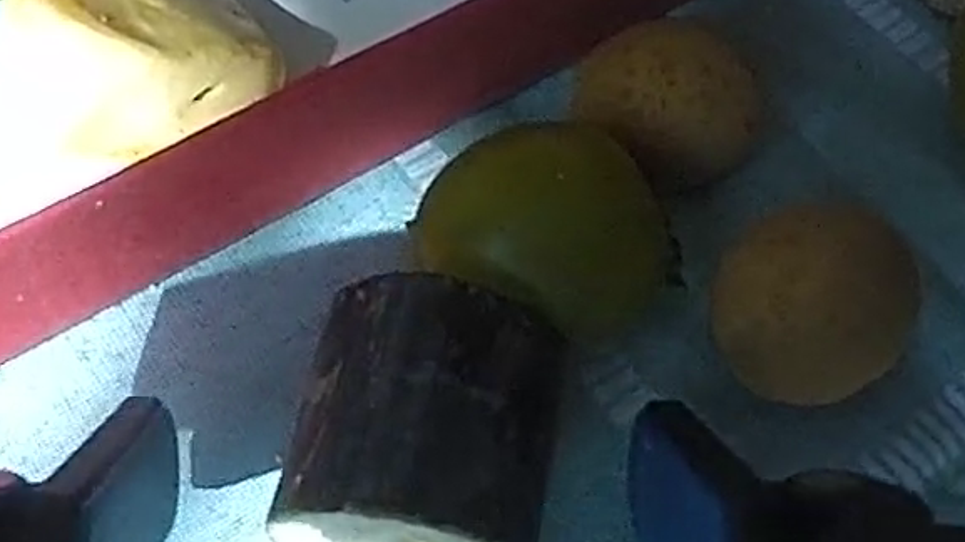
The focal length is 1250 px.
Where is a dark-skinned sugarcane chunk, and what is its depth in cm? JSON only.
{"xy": [420, 450], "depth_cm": 14.2}
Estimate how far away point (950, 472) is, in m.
0.16
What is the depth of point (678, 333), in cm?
18.3
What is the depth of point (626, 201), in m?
0.17
